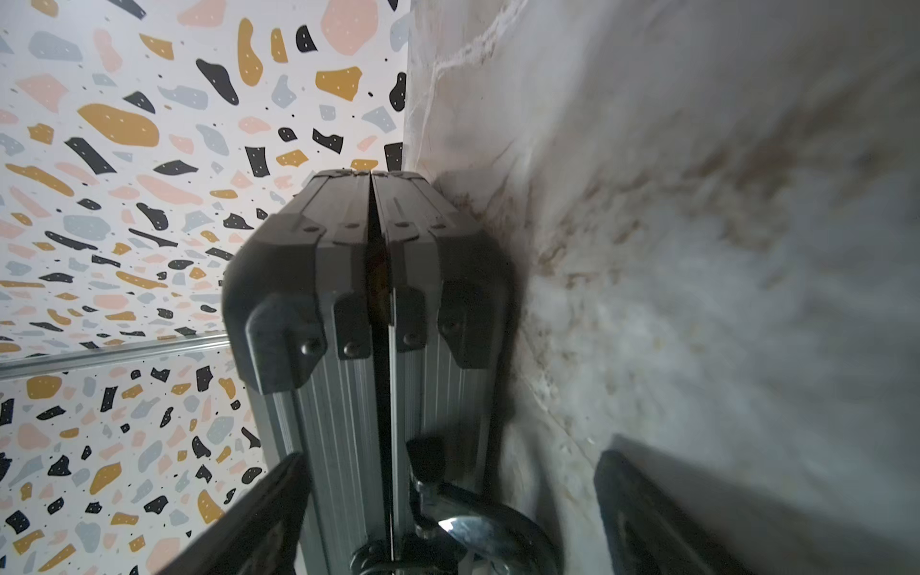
[request] Find the left/right offset of the silver latch near (x=447, y=527) relative to the tips of the gripper.
[reply] 0.3 centimetres to the left
[request] Lining up with the rounded corner guard near (x=279, y=309) — what's the left/right and up/down move for the gripper?
[a] 5.8 centimetres to the right / 3.4 centimetres down
[b] 5.8 centimetres to the left / 3.4 centimetres up
[c] 5.8 centimetres to the left / 3.4 centimetres down
[d] 5.8 centimetres to the right / 3.4 centimetres up
[reply] [b]
